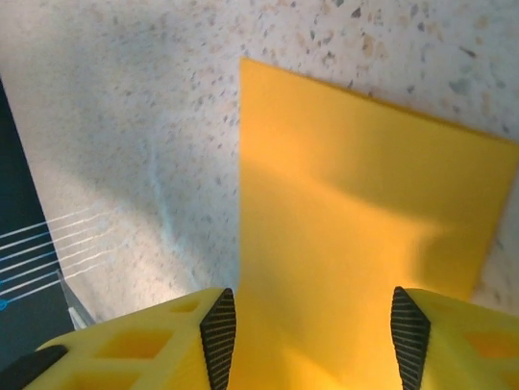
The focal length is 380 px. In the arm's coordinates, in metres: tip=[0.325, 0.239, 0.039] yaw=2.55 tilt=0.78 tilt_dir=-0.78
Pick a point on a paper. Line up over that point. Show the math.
Paper: at (364, 211)
Going straight down, the gripper lands at: (378, 259)
Offset right in the image ~ -0.006 m
Offset up in the image ~ 0.014 m
Image right, in the arm's axes = (cos(yaw), sin(yaw)) = (cos(2.55), sin(2.55)) = (-0.830, 0.558)
Image up, in the arm's axes = (-sin(yaw), cos(yaw)) = (-0.558, -0.830)
Move = offset right * image right + offset up * image up = -0.006 * (-0.830, 0.558) + 0.014 * (-0.558, -0.830) = (-0.003, -0.015) m
Goal = tip + move = (0.325, 0.239) + (-0.003, -0.015) = (0.322, 0.224) m
Length of the move = sqrt((-0.003)**2 + (-0.015)**2) = 0.015 m
Lined up before the move (within 0.02 m)? 0.015 < 0.02, so yes
